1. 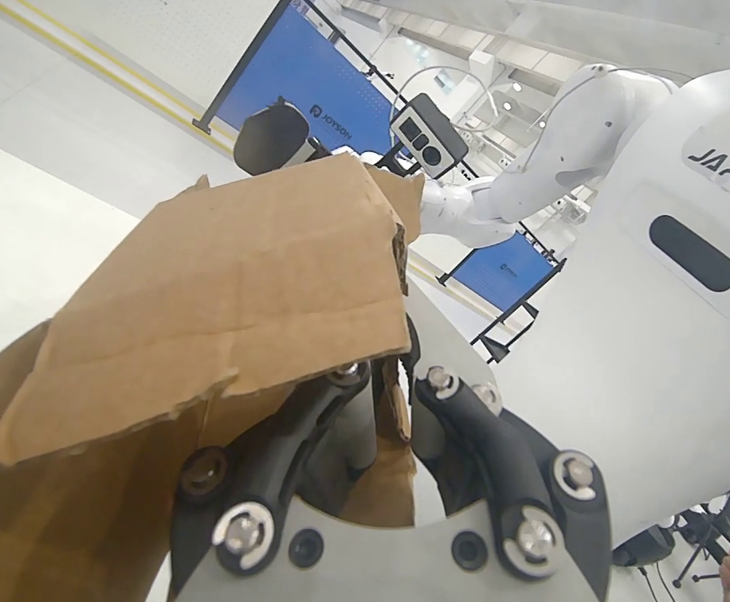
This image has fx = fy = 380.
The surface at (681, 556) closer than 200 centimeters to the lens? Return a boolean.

False

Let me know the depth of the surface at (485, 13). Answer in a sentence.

The depth is 543 centimeters.

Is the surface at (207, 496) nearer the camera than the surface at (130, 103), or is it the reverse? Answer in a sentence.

I'd say the surface at (207, 496).

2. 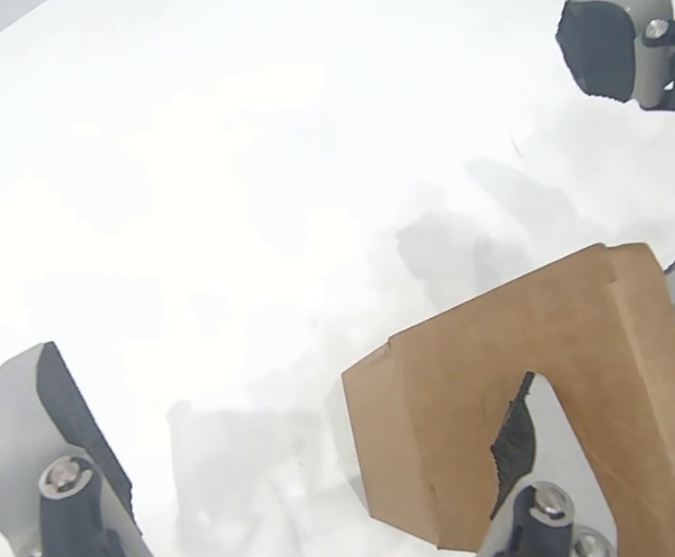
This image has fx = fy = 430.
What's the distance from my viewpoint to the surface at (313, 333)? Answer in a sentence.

The depth is 24 centimeters.

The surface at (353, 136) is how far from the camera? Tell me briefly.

Approximately 30 centimeters.

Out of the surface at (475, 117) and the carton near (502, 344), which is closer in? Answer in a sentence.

The closer one is the carton near (502, 344).

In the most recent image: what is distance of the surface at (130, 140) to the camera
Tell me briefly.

Looks like 26 centimeters.

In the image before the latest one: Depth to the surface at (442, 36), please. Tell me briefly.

Around 562 centimeters.

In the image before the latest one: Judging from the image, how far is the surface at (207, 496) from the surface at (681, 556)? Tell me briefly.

Looks like 431 centimeters.

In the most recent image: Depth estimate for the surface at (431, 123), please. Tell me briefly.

Somewhere near 32 centimeters.

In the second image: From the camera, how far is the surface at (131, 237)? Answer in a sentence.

I'd estimate 24 centimeters.

